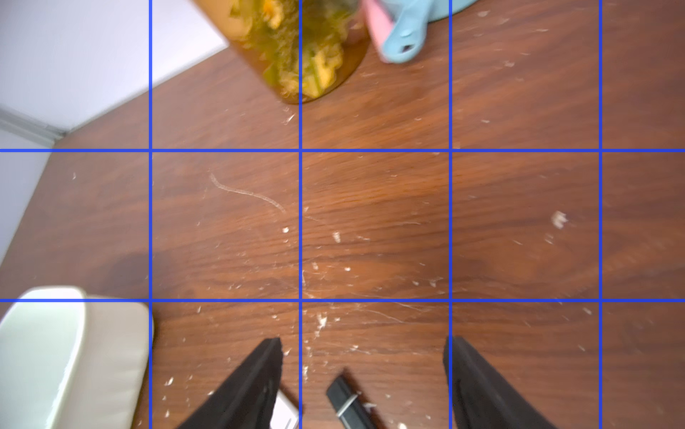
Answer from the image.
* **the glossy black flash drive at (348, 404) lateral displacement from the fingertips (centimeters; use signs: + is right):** -0.6
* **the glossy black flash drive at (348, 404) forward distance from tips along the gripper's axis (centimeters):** 3.4
